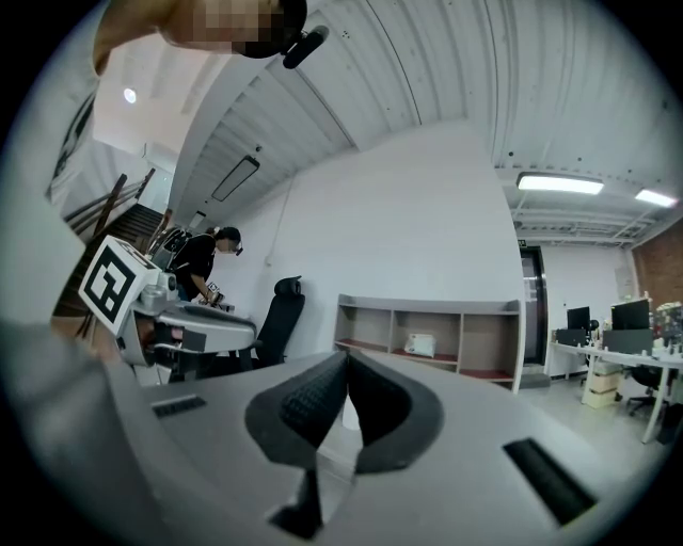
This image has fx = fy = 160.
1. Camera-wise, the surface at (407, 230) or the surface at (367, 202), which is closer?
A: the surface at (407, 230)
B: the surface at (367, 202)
A
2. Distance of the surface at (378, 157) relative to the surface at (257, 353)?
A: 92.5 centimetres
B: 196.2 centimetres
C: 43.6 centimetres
B
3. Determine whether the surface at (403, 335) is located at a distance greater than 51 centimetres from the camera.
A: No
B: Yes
B
